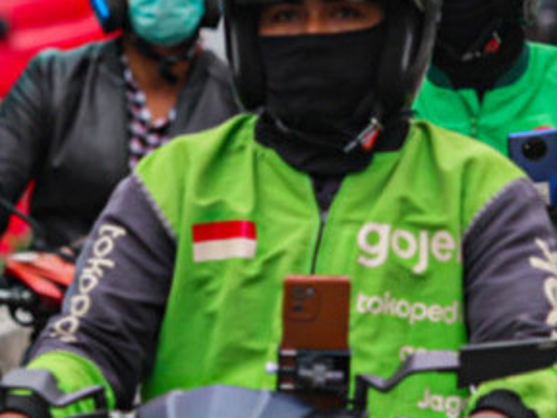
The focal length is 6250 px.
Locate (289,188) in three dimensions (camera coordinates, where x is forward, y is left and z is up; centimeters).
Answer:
(965, -2, 3)

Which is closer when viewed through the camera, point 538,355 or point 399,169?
point 538,355

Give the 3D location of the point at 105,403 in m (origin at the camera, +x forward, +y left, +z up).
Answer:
(8.87, 0.25, -0.28)

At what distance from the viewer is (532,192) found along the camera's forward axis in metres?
9.76

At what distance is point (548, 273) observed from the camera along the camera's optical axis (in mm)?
9459

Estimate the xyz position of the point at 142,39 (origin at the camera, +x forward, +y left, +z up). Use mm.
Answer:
(15035, 328, 407)

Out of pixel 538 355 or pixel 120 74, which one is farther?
pixel 120 74

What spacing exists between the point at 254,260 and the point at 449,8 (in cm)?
326

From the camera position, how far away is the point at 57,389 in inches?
341

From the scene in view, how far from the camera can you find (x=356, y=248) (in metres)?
9.47

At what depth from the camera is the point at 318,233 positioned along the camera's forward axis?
950 centimetres

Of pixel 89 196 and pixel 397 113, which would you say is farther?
pixel 89 196

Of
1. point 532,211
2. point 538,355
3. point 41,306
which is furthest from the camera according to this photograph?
point 41,306

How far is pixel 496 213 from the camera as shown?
9608mm

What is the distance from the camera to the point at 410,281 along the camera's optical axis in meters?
9.45

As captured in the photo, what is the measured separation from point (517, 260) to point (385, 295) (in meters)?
0.23

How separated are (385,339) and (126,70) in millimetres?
5873

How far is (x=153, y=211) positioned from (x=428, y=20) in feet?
1.91

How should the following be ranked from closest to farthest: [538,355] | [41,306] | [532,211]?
[538,355] < [532,211] < [41,306]

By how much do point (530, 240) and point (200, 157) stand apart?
554mm

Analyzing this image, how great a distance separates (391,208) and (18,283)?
4.41m

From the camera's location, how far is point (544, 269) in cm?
945

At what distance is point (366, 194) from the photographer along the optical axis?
962 centimetres
